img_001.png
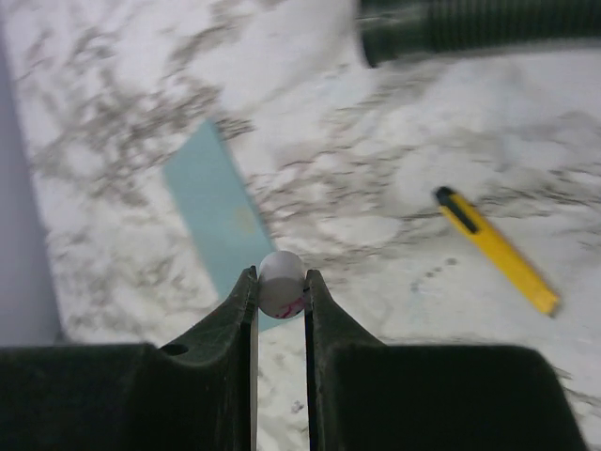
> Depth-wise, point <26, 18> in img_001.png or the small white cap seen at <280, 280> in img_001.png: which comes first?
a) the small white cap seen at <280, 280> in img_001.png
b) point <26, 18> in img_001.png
a
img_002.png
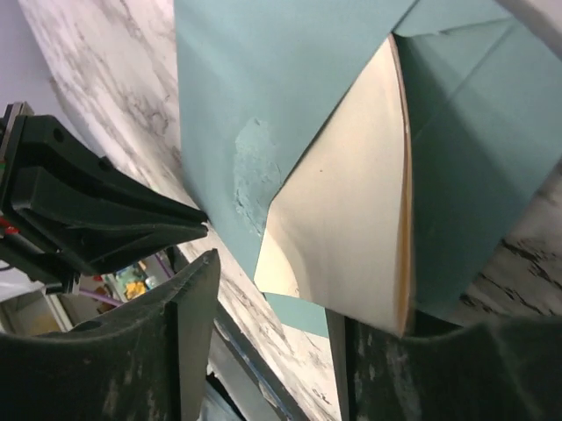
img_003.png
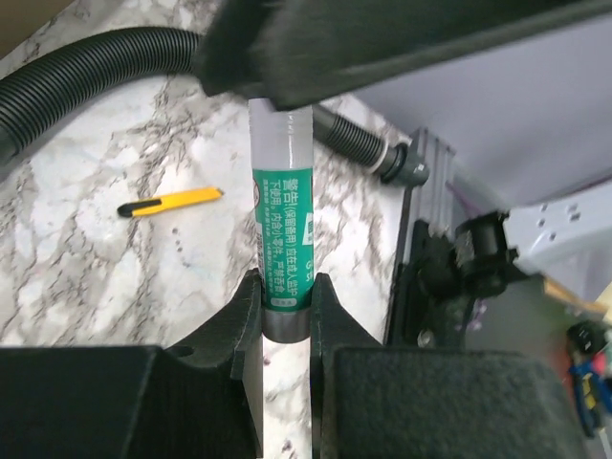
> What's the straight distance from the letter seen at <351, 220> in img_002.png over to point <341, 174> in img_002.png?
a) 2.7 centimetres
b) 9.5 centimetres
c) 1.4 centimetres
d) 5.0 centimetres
c
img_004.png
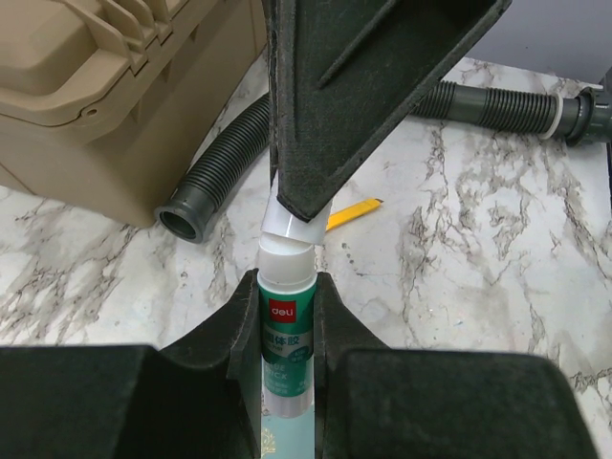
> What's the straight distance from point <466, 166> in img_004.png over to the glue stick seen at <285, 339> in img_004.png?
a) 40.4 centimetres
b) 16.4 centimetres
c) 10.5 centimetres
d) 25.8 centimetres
a
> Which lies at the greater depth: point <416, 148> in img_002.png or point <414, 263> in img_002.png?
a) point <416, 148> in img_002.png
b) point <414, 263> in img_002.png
b
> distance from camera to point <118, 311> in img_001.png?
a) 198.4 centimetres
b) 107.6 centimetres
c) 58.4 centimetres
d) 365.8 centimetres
c
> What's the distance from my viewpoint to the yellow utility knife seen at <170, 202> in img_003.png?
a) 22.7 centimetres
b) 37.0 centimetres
b
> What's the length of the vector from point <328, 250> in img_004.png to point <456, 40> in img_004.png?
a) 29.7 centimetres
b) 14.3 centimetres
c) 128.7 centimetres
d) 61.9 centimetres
a
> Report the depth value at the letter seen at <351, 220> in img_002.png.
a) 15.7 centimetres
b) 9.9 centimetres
b
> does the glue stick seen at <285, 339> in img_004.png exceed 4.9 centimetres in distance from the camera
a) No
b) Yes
b
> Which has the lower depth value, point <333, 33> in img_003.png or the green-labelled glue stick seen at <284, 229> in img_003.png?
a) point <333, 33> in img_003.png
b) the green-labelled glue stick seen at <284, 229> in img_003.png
a
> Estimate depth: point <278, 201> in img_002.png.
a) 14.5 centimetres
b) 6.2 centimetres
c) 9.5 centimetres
a
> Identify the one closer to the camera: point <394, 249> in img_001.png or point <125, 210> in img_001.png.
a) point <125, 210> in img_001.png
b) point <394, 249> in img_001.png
b
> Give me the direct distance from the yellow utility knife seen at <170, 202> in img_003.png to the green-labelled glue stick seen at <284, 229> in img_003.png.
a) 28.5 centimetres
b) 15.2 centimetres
a
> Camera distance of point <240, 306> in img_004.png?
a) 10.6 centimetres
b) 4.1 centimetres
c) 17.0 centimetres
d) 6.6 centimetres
a
